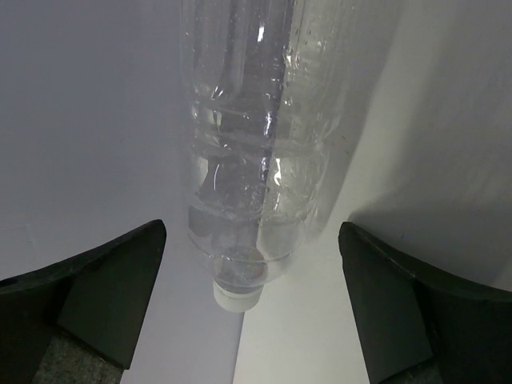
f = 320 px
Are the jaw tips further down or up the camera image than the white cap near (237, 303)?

Up.

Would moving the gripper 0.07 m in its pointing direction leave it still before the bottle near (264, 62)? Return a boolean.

False

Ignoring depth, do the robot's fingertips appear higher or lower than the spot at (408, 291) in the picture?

Higher.

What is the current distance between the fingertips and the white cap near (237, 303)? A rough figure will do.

Around 0.04 m.

